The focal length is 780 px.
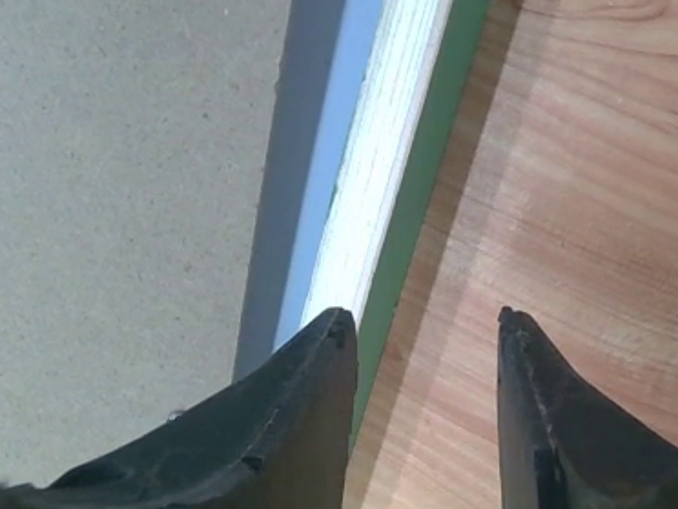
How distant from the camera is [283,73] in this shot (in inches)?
7.59

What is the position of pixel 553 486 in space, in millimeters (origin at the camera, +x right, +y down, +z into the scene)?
(19, 21, 69)

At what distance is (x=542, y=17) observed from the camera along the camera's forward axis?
160mm

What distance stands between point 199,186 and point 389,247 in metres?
0.064

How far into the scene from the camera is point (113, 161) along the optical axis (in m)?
0.234

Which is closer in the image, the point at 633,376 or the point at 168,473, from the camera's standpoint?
the point at 168,473

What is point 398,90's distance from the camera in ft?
0.534

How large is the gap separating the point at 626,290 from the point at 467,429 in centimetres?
5.6

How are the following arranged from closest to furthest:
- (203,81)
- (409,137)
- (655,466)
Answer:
(655,466), (409,137), (203,81)

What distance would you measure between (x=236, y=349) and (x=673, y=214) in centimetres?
12.5

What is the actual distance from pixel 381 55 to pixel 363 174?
26mm

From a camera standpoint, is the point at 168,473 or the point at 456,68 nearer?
the point at 168,473

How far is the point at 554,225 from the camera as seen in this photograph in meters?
0.171

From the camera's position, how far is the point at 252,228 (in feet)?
0.696

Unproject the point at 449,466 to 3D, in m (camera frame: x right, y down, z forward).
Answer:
(0.029, 0.055, 0.203)

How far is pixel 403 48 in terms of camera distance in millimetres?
159

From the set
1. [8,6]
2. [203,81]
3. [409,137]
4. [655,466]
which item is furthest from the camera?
[8,6]

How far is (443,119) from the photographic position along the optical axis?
6.83 inches

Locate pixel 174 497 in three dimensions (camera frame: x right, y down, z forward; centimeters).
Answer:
(-1.3, 2.0, 6.7)

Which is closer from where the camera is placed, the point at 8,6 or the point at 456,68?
the point at 456,68

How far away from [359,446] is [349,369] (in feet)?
0.268

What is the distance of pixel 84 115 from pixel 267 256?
0.071 m

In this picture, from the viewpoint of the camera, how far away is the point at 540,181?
6.70 inches
